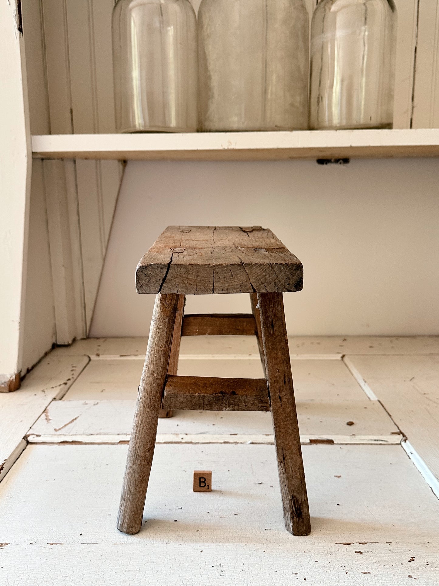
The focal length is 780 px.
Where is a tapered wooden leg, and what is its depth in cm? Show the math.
Pixel: (284, 414)
Edges: (268, 293), (300, 534)
Size in pixels = √((300 - 268)² + (534 - 293)²) = 243 px
True size ≈ 23.0 cm
Distance from the camera = focal length · true size / size in pixels = 780 · 23.0 / 243 = 73.8 cm
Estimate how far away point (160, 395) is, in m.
0.740
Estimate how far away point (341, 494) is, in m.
0.797
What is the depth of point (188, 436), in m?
0.912
